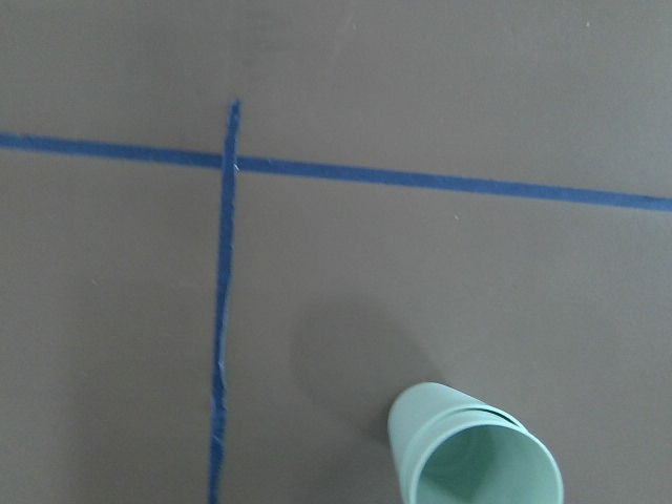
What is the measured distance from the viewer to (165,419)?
0.322 m

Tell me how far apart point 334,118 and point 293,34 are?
0.061 metres

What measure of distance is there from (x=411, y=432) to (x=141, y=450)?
17.9cm

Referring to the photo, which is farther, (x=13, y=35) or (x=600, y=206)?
(x=600, y=206)

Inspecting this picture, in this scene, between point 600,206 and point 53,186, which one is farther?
point 600,206

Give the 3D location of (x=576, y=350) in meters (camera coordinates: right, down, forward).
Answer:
(0.171, 0.068, 0.346)

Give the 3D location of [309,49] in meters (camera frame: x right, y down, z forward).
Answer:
(-0.018, -0.136, 0.325)

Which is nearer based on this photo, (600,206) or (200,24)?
(200,24)

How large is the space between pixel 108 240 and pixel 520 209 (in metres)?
0.278

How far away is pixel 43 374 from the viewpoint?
0.315 meters

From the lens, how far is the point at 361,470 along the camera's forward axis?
1.094 feet

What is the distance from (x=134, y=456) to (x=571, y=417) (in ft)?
0.991

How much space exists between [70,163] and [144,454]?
19.6 centimetres

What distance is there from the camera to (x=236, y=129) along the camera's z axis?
0.322m

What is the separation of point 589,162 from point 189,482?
0.352 metres

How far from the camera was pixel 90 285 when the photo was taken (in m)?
0.316

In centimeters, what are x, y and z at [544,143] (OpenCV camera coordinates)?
(14.6, -7.8, 34.1)

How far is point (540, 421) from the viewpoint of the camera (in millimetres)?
345

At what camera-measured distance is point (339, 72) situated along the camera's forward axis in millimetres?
327

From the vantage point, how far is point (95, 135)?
0.314 metres

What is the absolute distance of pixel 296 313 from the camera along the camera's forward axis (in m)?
0.328
